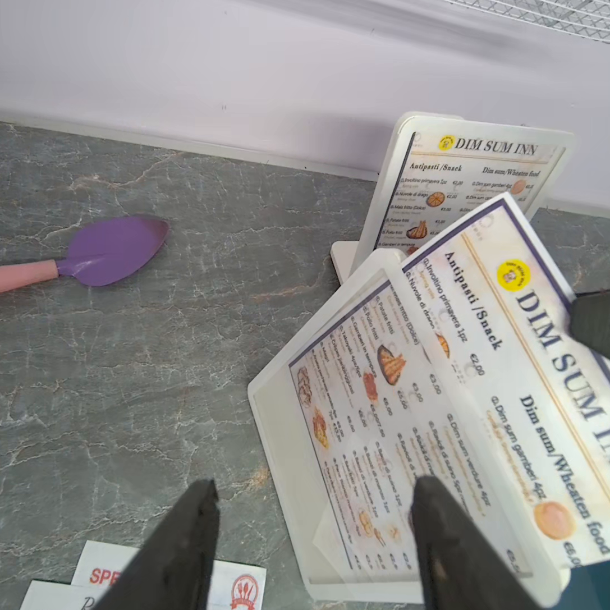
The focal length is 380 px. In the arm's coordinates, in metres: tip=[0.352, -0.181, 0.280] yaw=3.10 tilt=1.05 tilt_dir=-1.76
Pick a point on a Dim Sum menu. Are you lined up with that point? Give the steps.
Dim Sum menu: pixel (551, 375)
Where the gripper would land if it went straight down: (227, 531)
Error right in the picture ~ 0.109 m
Error up in the picture ~ 0.047 m
Picture right, in the arm's axes = (cos(yaw), sin(yaw)) = (cos(3.10), sin(3.10)) = (-0.999, 0.042)
Picture up, in the arm's axes = (-sin(yaw), cos(yaw)) = (-0.042, -0.999)
Move = error right * picture right + error up * picture up = 0.109 * (-0.999, 0.042) + 0.047 * (-0.042, -0.999) = (-0.111, -0.042) m
Goal = tip + move = (0.352, -0.181) + (-0.111, -0.042) = (0.241, -0.223) m
Length of the move = sqrt((-0.111)**2 + (-0.042)**2) = 0.119 m
Lined up (within 0.02 m)? 0.119 >= 0.02, so no
